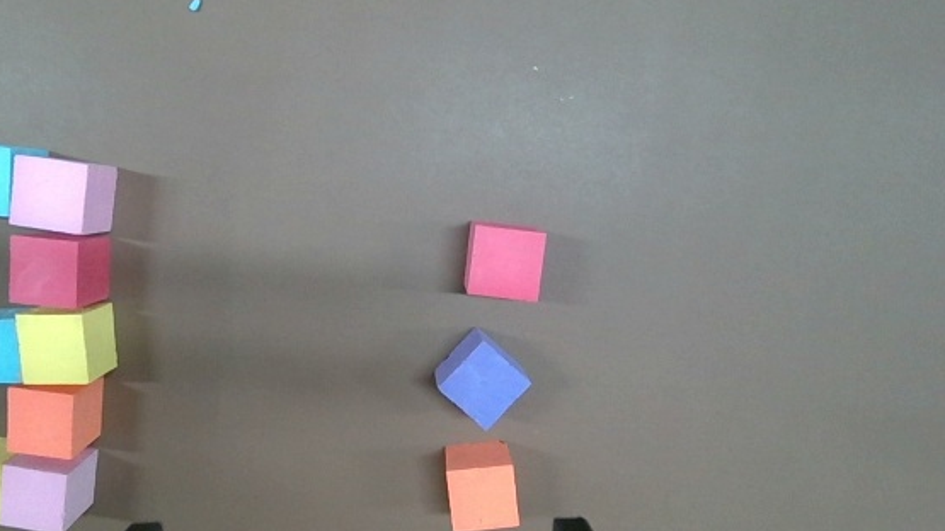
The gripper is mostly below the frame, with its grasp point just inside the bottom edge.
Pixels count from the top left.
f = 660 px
Question: Would the pink block at (x=504, y=268) remain out ahead of the end effector after it moves 50 centimeters forward? Return a boolean.
Answer: false

Question: Would the light blue block at (x=477, y=378) remain out ahead of the end effector after it moves 20 centimeters forward? Return a boolean.
Answer: true

Question: For the fingers to point straight at the pink block at (x=504, y=268), how much horizontal and vertical travel is needed? (Unit: centimetres) Roughly is fine.
Answer: 10 to the right, then 3 up

Question: For alignment with the light blue block at (x=477, y=378), what lateral step should the arm take? (Unit: centimetres) Roughly is fine.
Answer: 8 to the right

